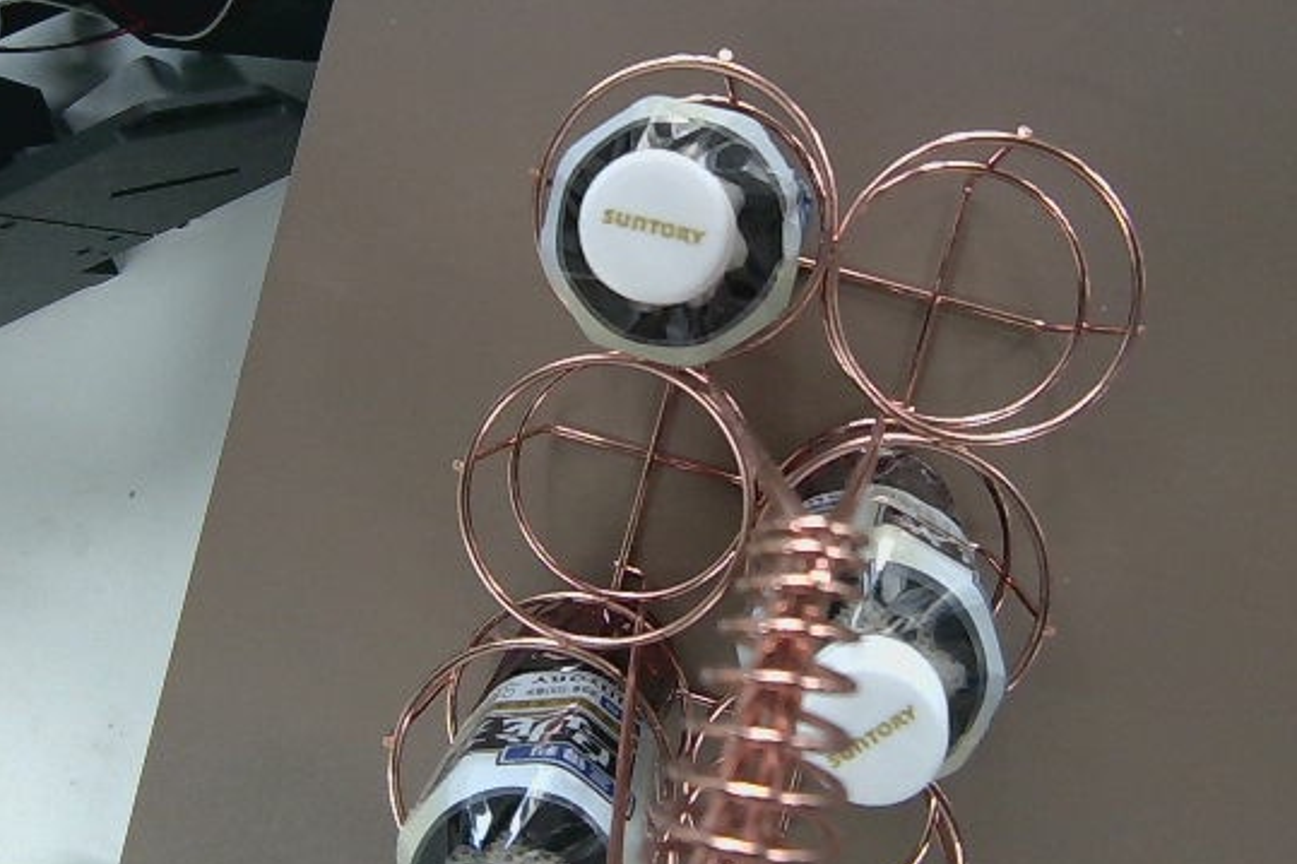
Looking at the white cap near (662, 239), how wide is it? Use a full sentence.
The white cap near (662, 239) has a width of 3 centimetres.
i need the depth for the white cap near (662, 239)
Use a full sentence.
The depth of the white cap near (662, 239) is 23 centimetres.
